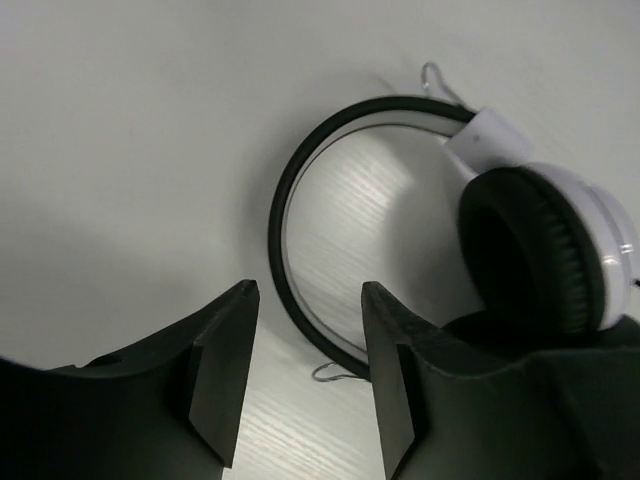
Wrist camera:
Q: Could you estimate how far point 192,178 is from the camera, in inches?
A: 8.4 in
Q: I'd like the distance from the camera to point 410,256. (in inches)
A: 9.6 in
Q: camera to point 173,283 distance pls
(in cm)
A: 21.3 cm
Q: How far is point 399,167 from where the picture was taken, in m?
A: 0.238 m
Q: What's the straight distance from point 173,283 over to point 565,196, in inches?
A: 7.7 in
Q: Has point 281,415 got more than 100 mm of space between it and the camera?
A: yes
